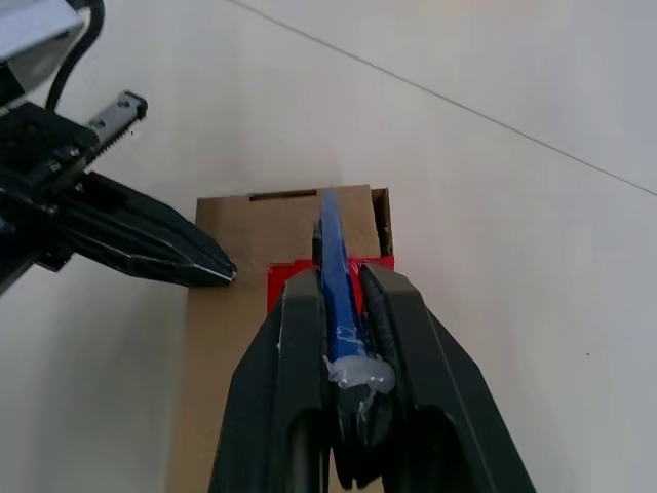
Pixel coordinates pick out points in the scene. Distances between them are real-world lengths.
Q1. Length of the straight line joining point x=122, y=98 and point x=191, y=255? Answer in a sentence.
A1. It's about 77 millimeters.

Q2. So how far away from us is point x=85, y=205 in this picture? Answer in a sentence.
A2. It's 163 millimeters away.

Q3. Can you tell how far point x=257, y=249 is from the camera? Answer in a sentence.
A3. That's 192 millimeters.

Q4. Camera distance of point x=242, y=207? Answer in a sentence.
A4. It's roughly 206 millimeters from the lens.

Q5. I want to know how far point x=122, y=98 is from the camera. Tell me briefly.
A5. About 179 millimeters from the camera.

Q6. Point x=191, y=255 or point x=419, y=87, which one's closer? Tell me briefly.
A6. Point x=191, y=255.

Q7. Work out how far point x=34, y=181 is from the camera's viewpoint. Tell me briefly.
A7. Close to 148 millimeters.

